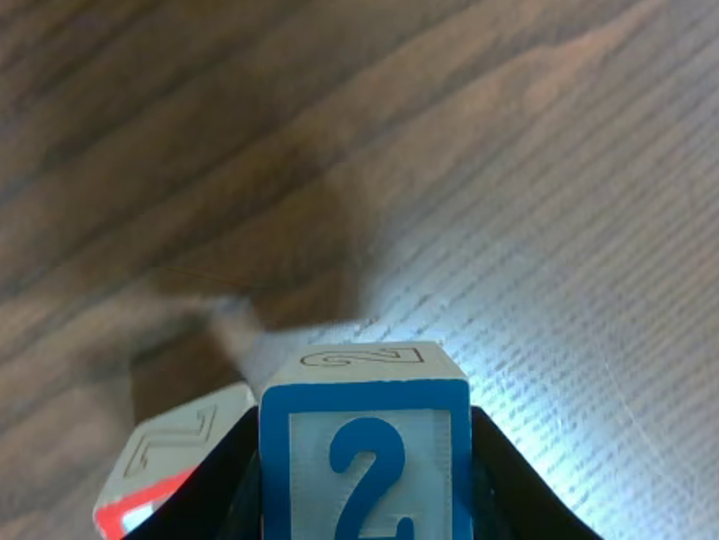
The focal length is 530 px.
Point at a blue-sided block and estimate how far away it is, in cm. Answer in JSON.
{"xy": [366, 456], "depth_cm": 7.9}
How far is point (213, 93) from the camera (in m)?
0.115
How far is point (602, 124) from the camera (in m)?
0.127
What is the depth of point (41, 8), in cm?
10.7
